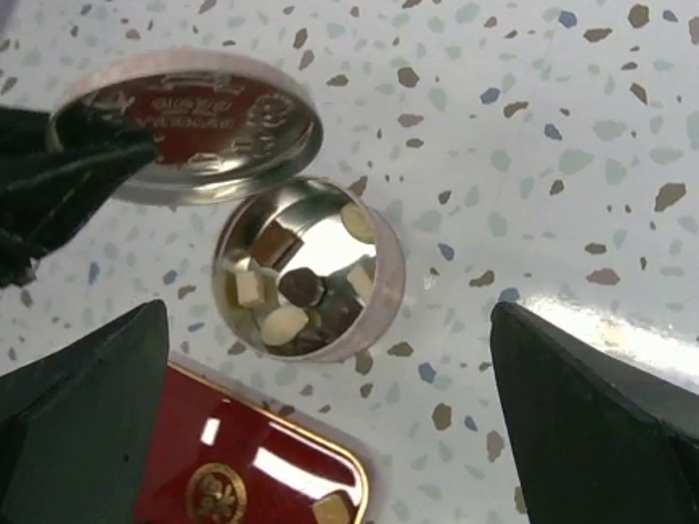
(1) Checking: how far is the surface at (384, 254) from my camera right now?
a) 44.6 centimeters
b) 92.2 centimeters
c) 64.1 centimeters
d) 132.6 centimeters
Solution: a) 44.6 centimeters
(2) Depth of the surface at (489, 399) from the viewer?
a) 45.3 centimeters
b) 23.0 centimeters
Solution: a) 45.3 centimeters
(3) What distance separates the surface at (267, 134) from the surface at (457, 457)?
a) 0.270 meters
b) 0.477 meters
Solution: a) 0.270 meters
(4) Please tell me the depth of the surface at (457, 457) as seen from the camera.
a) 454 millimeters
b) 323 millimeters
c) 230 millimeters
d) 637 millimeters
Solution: a) 454 millimeters
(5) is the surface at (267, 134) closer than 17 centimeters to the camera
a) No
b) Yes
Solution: a) No
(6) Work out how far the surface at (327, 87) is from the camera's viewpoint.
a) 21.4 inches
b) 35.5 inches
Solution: a) 21.4 inches
